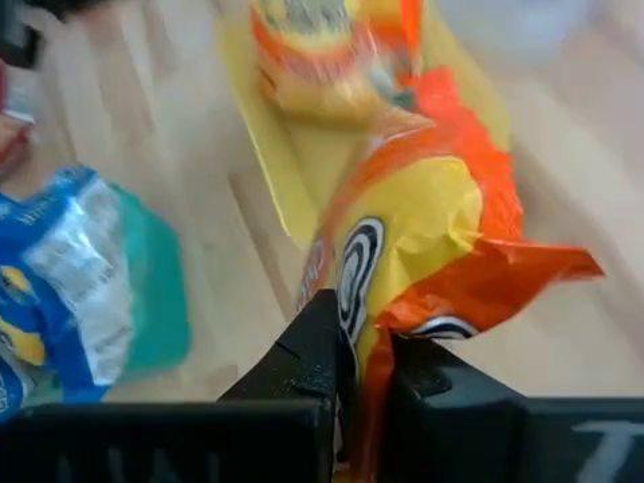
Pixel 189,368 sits 30.1cm from the camera.
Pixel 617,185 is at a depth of 24.9cm.
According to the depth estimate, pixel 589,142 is 26.0cm from the camera.
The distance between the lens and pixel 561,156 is 26.3cm.
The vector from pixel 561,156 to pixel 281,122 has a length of 18.5cm.
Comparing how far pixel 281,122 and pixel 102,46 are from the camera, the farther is pixel 102,46.
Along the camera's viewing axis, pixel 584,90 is 27.0cm out.
